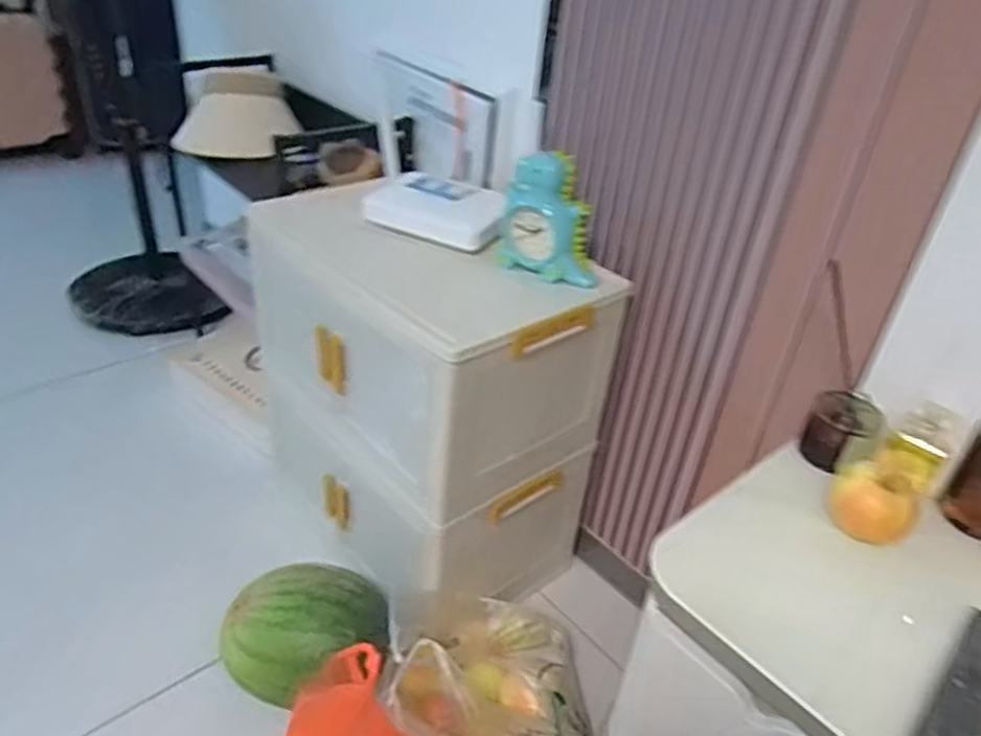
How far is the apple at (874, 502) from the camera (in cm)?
67.2
